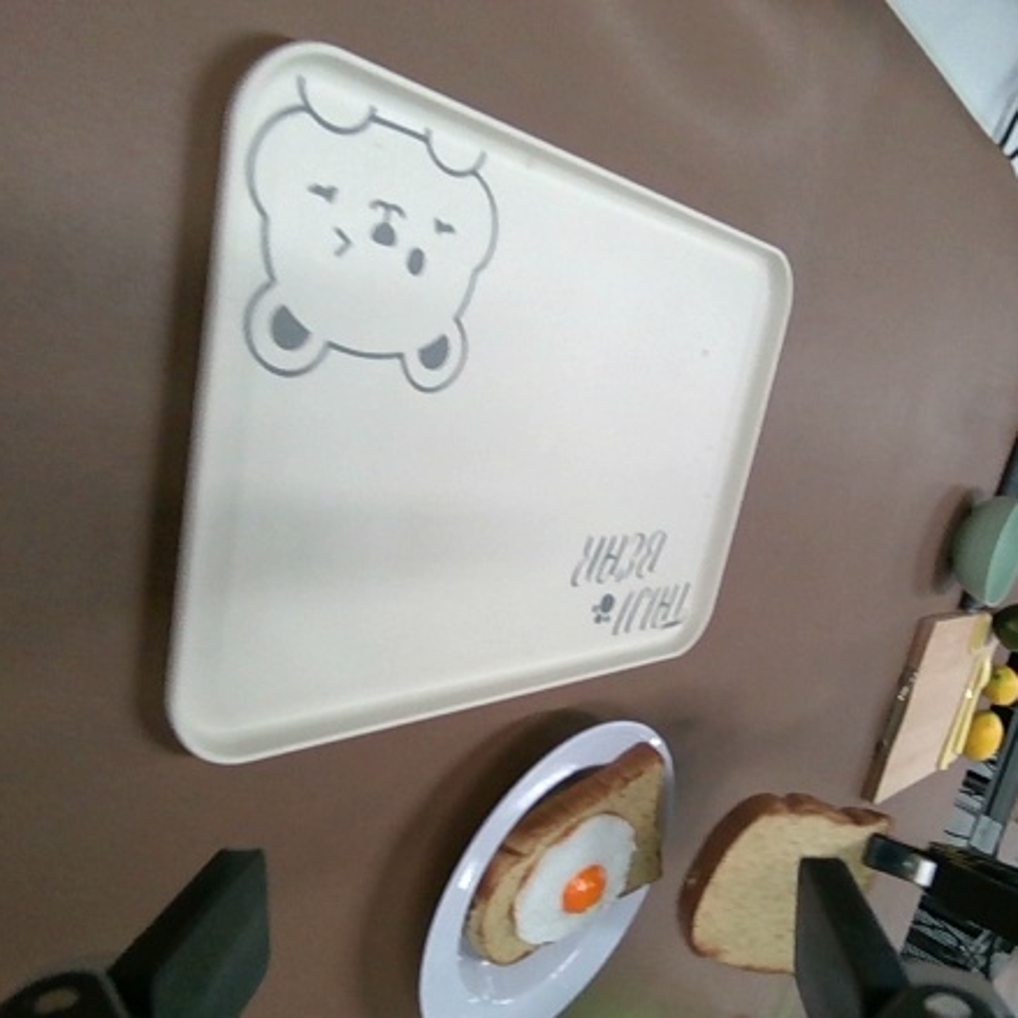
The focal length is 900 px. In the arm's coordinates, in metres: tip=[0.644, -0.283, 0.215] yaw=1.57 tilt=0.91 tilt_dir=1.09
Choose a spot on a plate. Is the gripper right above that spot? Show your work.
Plate: at (485, 1007)
Where the gripper would land: (59, 568)
Error right in the image ≈ 0.144 m
Error up in the image ≈ -0.342 m
Image right, in the arm's axes = (cos(yaw), sin(yaw)) = (cos(1.57), sin(1.57)) = (0.001, 1.000)
Image up, in the arm's axes = (-sin(yaw), cos(yaw)) = (-1.000, 0.001)
Move = error right × image right + error up × image up = 0.144 × (0.001, 1.000) + (-0.342) × (-1.000, 0.001) = (0.342, 0.144) m
Goal = tip + move = (0.644, -0.283) + (0.342, 0.144) = (0.986, -0.139) m
Distance to move = √(0.342² + 0.144²) = 0.371 m
Lined up (within 0.02 m)? 0.371 ≥ 0.02, so no
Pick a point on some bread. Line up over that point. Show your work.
Bread: at (624, 787)
Where the gripper would land: (59, 568)
Error right in the image ≈ 0.247 m
Error up in the image ≈ -0.229 m
Image right, in the arm's axes = (cos(yaw), sin(yaw)) = (cos(1.57), sin(1.57)) = (0.001, 1.000)
Image up, in the arm's axes = (-sin(yaw), cos(yaw)) = (-1.000, 0.001)
Move = error right × image right + error up × image up = 0.247 × (0.001, 1.000) + (-0.229) × (-1.000, 0.001) = (0.229, 0.247) m
Goal = tip + move = (0.644, -0.283) + (0.229, 0.247) = (0.873, -0.036) m
Distance to move = √(0.229² + 0.247²) = 0.337 m
Lined up to begin with (within 0.02 m)? 0.337 ≥ 0.02, so no
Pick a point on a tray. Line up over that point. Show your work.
Tray: at (485, 360)
Where the gripper would land: (59, 568)
Error right in the image ≈ 0.189 m
Error up in the image ≈ 0.033 m
Image right, in the arm's axes = (cos(yaw), sin(yaw)) = (cos(1.57), sin(1.57)) = (0.001, 1.000)
Image up, in the arm's axes = (-sin(yaw), cos(yaw)) = (-1.000, 0.001)
Move = error right × image right + error up × image up = 0.189 × (0.001, 1.000) + 0.033 × (-1.000, 0.001) = (-0.033, 0.189) m
Goal = tip + move = (0.644, -0.283) + (-0.033, 0.189) = (0.611, -0.094) m
Distance to move = √((-0.033)² + 0.189²) = 0.192 m
Lined up to begin with (within 0.02 m)? 0.192 ≥ 0.02, so no
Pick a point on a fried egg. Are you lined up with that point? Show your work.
Fried egg: at (578, 875)
Where the gripper would land: (59, 568)
Error right in the image ≈ 0.207 m
Error up in the image ≈ -0.271 m
Image right, in the arm's axes = (cos(yaw), sin(yaw)) = (cos(1.57), sin(1.57)) = (0.001, 1.000)
Image up, in the arm's axes = (-sin(yaw), cos(yaw)) = (-1.000, 0.001)
Move = error right × image right + error up × image up = 0.207 × (0.001, 1.000) + (-0.271) × (-1.000, 0.001) = (0.271, 0.207) m
Goal = tip + move = (0.644, -0.283) + (0.271, 0.207) = (0.915, -0.076) m
Distance to move = √(0.271² + 0.207²) = 0.341 m
Lined up (within 0.02 m)? 0.341 ≥ 0.02, so no
